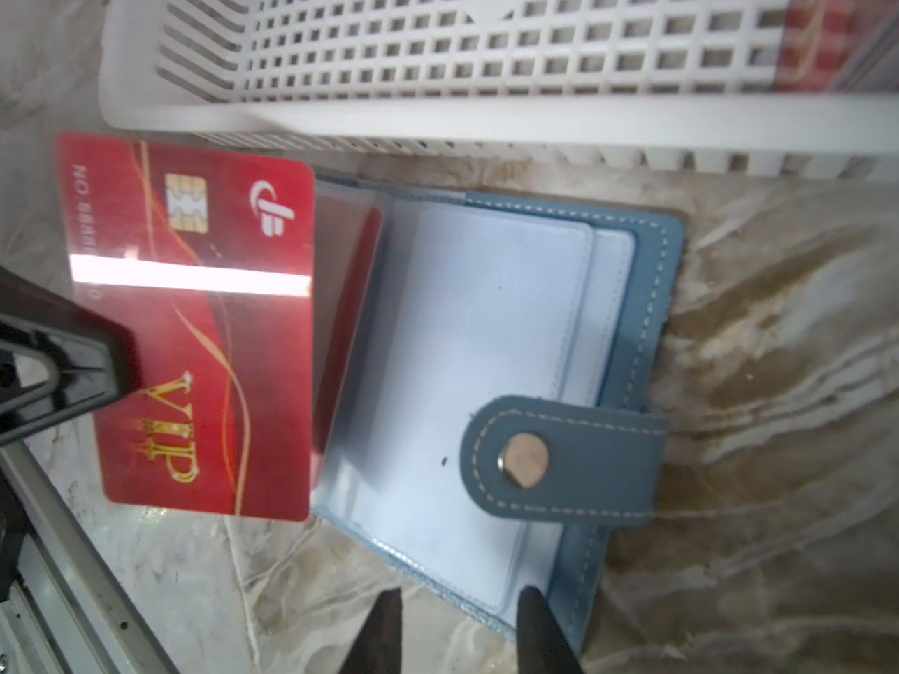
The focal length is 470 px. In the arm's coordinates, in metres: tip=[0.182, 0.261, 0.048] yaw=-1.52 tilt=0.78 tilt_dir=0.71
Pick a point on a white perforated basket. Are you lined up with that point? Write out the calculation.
White perforated basket: pixel (546, 45)
Going straight down, the gripper lands at: (512, 573)
Gap right in the image ≈ 0.014 m
Gap up in the image ≈ 0.128 m
Image right, in the arm's axes = (cos(yaw), sin(yaw)) = (cos(-1.52), sin(-1.52)) = (0.051, -0.999)
Image up, in the arm's axes = (-sin(yaw), cos(yaw)) = (0.999, 0.051)
Move = gap right * image right + gap up * image up = 0.014 * (0.051, -0.999) + 0.128 * (0.999, 0.051) = (0.129, -0.007) m
Goal = tip + move = (0.182, 0.261) + (0.129, -0.007) = (0.311, 0.254) m
Distance to move = sqrt(0.129^2 + (-0.007)^2) = 0.129 m
Lined up (within 0.02 m)? 0.129 >= 0.02, so no
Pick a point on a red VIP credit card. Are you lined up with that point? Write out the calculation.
Red VIP credit card: pixel (191, 225)
Going straight down, the gripper lands at: (512, 573)
Gap right in the image ≈ -0.051 m
Gap up in the image ≈ 0.077 m
Image right, in the arm's axes = (cos(yaw), sin(yaw)) = (cos(-1.52), sin(-1.52)) = (0.051, -0.999)
Image up, in the arm's axes = (-sin(yaw), cos(yaw)) = (0.999, 0.051)
Move = gap right * image right + gap up * image up = -0.051 * (0.051, -0.999) + 0.077 * (0.999, 0.051) = (0.074, 0.055) m
Goal = tip + move = (0.182, 0.261) + (0.074, 0.055) = (0.256, 0.316) m
Distance to move = sqrt(0.074^2 + 0.055^2) = 0.092 m
Lined up (within 0.02 m)? 0.092 >= 0.02, so no
